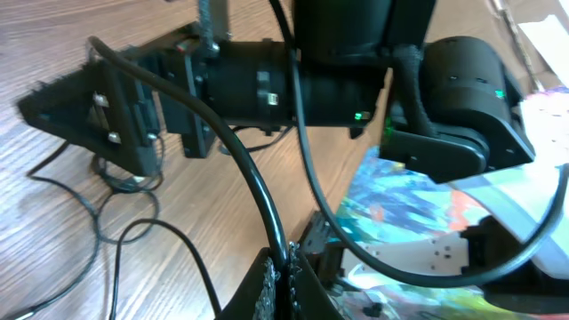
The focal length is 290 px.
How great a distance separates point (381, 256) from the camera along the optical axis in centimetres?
41.2

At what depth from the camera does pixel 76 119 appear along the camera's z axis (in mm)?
165

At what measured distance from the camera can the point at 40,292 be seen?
347mm

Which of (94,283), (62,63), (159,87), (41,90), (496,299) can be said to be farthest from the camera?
(62,63)

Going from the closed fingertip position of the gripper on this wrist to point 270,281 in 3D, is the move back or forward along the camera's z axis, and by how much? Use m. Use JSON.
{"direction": "back", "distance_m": 0.023}

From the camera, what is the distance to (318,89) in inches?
6.76

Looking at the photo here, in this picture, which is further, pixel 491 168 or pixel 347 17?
pixel 491 168

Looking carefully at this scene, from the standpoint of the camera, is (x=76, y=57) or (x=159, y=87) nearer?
(x=159, y=87)

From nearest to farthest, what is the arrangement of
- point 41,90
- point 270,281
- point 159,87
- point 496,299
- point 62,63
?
point 270,281, point 159,87, point 41,90, point 496,299, point 62,63

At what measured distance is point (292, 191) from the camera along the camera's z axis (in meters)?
0.67

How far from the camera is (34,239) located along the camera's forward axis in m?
0.35

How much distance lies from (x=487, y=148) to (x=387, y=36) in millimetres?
82

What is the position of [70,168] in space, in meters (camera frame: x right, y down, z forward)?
(-0.299, 0.011, 0.398)

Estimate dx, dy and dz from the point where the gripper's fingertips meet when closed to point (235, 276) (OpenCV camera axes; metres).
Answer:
(-0.090, 0.177, 0.429)

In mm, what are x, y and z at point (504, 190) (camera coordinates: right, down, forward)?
(151, 21, 197)

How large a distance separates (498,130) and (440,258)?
257 mm

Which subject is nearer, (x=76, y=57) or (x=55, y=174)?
(x=55, y=174)

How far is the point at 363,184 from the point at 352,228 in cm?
29.8

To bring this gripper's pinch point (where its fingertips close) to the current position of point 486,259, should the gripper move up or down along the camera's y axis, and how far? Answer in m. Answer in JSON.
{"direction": "down", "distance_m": 0.074}

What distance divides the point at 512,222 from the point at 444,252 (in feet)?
0.49

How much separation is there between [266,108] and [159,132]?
6.3 cm

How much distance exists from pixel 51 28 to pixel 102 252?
0.34 metres

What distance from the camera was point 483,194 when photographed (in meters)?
0.21

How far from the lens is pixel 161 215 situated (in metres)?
0.46

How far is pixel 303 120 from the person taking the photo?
178 mm

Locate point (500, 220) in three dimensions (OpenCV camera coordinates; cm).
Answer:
(17.1, 4.8, 22.7)

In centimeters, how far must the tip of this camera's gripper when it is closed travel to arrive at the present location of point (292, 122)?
10.8
